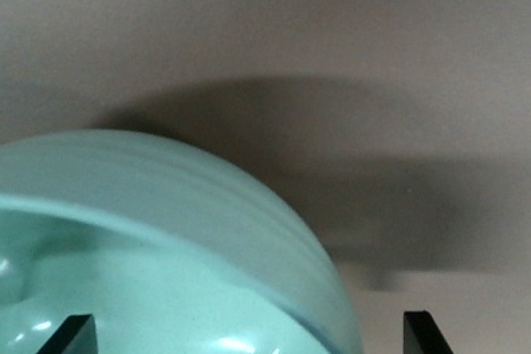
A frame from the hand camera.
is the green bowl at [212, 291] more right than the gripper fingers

no

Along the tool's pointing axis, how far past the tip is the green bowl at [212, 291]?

1.5 centimetres

